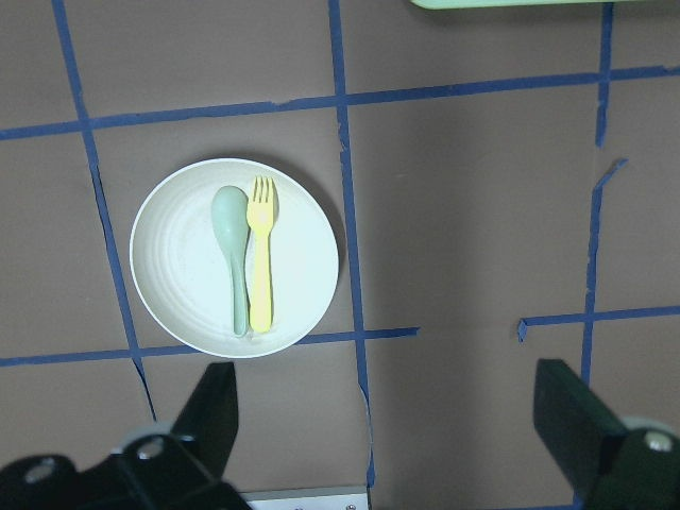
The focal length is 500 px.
Quick one: the plate at (181, 273) wider than 38 centimeters?
No
To sit in the horizontal centre of the image, should the plate at (181, 273) move right or left?
right
